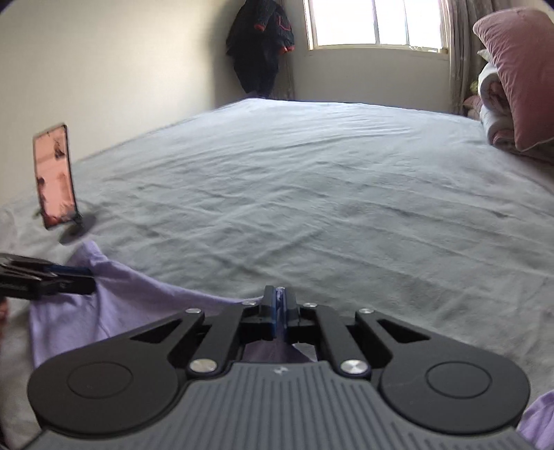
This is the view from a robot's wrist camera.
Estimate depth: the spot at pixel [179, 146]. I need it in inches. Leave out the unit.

29.0

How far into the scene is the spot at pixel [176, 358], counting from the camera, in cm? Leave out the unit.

6.3

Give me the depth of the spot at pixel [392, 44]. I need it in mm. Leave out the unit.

1783

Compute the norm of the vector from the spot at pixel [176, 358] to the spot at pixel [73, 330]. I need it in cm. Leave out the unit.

19.7

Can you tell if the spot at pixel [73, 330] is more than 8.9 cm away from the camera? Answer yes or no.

Yes.

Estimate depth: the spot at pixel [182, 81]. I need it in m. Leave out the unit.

1.850

